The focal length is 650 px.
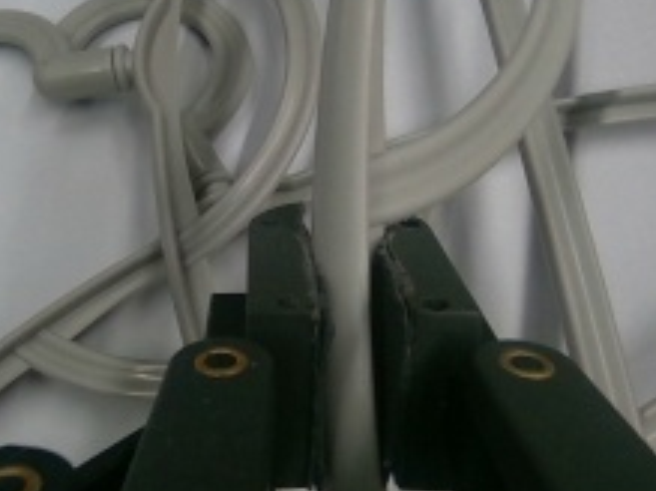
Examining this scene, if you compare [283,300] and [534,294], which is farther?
[534,294]

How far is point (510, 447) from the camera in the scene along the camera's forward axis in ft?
0.209

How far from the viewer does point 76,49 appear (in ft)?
0.643

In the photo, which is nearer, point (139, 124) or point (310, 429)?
point (310, 429)

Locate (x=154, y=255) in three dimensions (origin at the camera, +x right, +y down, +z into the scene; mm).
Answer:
(-46, 3, 169)

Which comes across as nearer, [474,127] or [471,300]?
[471,300]

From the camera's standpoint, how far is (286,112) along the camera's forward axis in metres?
0.188

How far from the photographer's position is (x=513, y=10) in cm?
21.0

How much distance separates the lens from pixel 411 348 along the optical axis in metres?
0.079

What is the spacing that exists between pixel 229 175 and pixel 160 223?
2.5 centimetres

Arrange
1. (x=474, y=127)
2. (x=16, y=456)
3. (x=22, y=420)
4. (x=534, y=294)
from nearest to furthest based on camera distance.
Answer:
(x=16, y=456) → (x=474, y=127) → (x=22, y=420) → (x=534, y=294)

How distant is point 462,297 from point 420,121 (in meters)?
0.125

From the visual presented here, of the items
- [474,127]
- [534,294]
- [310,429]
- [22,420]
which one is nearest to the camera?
[310,429]

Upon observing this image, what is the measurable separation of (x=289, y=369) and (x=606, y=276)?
0.438 feet

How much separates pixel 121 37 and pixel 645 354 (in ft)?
0.590

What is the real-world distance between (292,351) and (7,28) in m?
0.173

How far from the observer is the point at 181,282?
0.531 ft

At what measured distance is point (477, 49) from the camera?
0.209m

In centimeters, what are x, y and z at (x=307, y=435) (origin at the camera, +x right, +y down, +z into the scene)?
(-0.3, 2.3, 8.1)

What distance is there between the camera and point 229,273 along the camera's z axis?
177 mm

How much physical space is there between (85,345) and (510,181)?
128 millimetres

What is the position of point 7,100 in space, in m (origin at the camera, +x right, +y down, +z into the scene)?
(-0.100, -0.045, 0.194)

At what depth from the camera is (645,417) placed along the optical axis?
172mm
